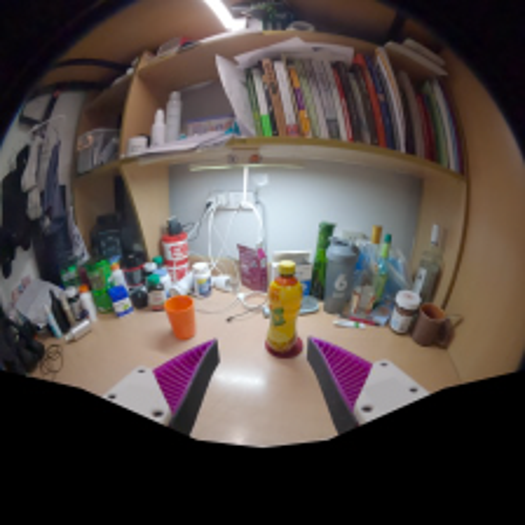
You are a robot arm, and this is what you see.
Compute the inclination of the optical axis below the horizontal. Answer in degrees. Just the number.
21
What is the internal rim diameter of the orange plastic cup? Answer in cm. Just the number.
6.8
